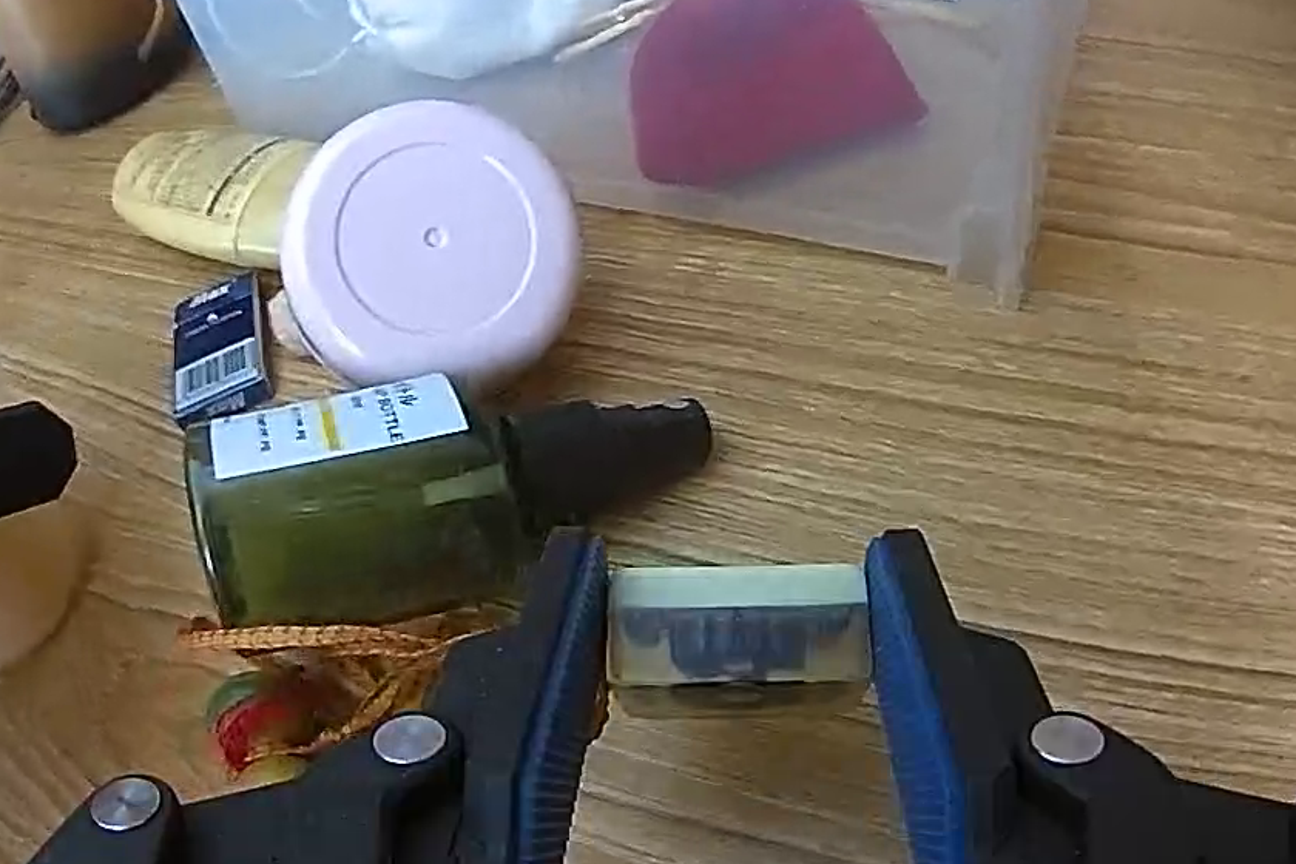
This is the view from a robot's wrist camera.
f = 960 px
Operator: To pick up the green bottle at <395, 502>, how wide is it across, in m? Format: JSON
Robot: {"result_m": 0.037}
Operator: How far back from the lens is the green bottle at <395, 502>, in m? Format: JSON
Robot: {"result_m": 0.139}
